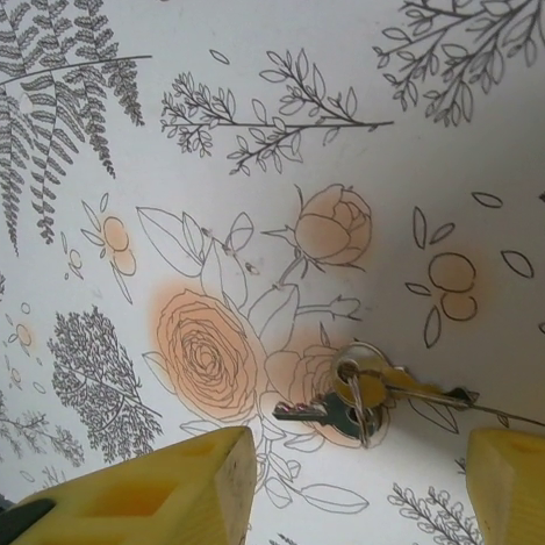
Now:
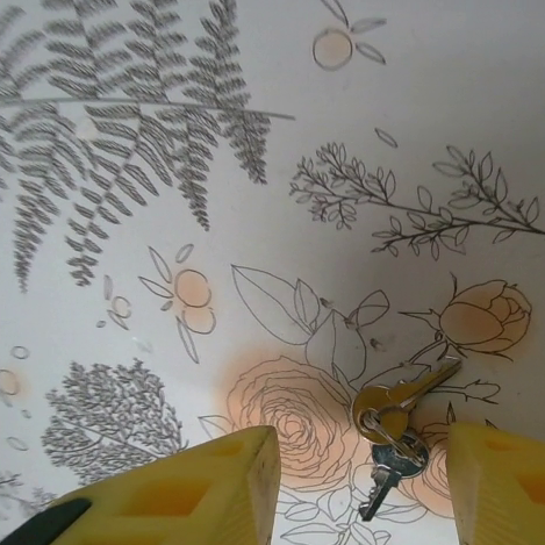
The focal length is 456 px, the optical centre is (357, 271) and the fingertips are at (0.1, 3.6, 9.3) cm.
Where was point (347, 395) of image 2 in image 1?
[239, 323]
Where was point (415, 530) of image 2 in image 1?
[318, 459]
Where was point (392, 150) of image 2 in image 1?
[226, 68]
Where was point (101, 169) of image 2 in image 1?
[40, 137]
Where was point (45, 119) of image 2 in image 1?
[1, 101]
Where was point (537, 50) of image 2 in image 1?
out of view
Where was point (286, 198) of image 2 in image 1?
[160, 135]
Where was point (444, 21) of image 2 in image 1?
out of view
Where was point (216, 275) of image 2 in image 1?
[128, 219]
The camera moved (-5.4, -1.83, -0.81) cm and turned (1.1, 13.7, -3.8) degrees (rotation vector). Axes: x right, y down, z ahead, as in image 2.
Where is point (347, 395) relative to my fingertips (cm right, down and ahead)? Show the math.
In image 1: (239, 323)
Lens distortion: small
Without the rotation = (239, 323) rotated by (-1.1, -13.7, 3.8) degrees = (108, 325)
Shift in x = 108 - 347 = -239 px
Pixels from centre = 108 - 357 = -249 px
Depth = (focal length · move right - pixels from centre · move ahead) / shift = (456 · (-5.4) - (-249) · (-0.81)) / (-239) = (-2462.4 - 201.69) / (-239) = -2664.09 / (-239) = 11.1 cm
Right of the camera = (x - centre x) · depth / focal length = (347 - 357) · 11.1 / 456 = -0.2 cm
Down from the camera = (y - centre y) · depth / focal length = (395 - 271) · 11.1 / 456 = 3.0 cm
From the fingertips = (right, down, depth) - fingertips = (-0.2, 3.0, 11.1) - (0.1, 3.6, 9.3) = (-0.3, -0.6, 1.8) cm
Between the fingers? no
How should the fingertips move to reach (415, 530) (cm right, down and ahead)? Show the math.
In image 1: (318, 459)
Lens distortion: small
Without the rotation = (318, 459) rotated by (-1.1, -13.7, 3.8) degrees = (189, 473)
Shift in x = 189 - 415 = -226 px
Pixels from centre = 189 - 357 = -168 px
Depth = (focal length · move right - pixels from centre · move ahead) / shift = (456 · (-5.4) - (-168) · (-0.81)) / (-226) = (-2462.4 - 136.08) / (-226) = -2598.48 / (-226) = 11.5 cm
Right of the camera = (x - centre x) · depth / focal length = (415 - 357) · 11.5 / 456 = 1.5 cm
Down from the camera = (y - centre y) · depth / focal length = (530 - 271) · 11.5 / 456 = 6.5 cm
From the fingertips = (right, down, depth) - fingertips = (1.5, 6.5, 11.5) - (0.1, 3.6, 9.3) = (1.4, 2.9, 2.2) cm
Between the fingers? no
